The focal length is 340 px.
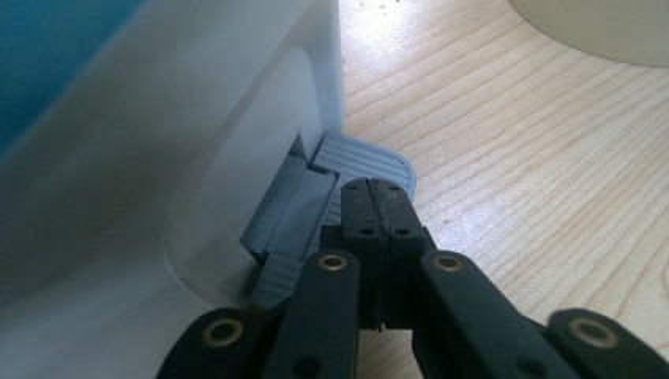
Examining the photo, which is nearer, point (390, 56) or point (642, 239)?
point (642, 239)

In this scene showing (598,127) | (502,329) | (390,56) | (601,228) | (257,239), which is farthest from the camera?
(390,56)

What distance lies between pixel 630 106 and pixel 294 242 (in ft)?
0.510

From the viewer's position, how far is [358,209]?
8.6 centimetres

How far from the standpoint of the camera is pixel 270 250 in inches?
3.87

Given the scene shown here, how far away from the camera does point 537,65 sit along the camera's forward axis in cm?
16.3

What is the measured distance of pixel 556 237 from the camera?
0.400 feet

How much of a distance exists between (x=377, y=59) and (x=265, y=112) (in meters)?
0.108

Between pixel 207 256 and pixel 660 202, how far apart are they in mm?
157

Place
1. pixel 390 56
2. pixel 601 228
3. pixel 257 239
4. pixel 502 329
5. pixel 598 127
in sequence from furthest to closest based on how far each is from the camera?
pixel 390 56, pixel 598 127, pixel 601 228, pixel 257 239, pixel 502 329

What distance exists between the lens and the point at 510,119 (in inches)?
5.88

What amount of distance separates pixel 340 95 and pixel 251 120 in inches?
2.06

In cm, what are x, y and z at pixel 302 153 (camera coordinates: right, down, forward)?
(-1.1, -1.2, 11.7)

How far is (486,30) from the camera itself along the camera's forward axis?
179mm

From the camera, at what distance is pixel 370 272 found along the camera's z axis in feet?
0.255

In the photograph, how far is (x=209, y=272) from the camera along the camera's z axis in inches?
3.25

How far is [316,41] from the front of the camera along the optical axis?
97 mm

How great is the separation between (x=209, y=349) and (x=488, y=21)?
20.1cm

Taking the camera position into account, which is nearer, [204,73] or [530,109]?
[204,73]

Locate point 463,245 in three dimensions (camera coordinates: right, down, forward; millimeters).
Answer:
(46, 20, 124)

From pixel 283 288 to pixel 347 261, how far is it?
1.21 inches

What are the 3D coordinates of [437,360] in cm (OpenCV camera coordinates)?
(1.9, 3.2, 6.4)

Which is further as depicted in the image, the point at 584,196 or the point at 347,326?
the point at 584,196
